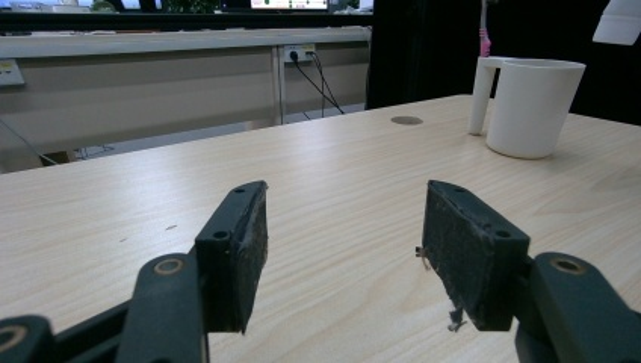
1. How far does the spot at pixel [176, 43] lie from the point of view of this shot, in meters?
Around 1.338 meters.
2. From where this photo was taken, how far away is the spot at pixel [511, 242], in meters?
Around 0.069 meters.
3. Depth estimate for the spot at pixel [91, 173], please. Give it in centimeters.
Around 33.8 centimeters.
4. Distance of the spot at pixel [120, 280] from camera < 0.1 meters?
No.
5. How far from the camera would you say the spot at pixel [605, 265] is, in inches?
Around 8.2 inches.
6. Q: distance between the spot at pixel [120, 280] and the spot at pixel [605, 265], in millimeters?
Around 303 millimeters.
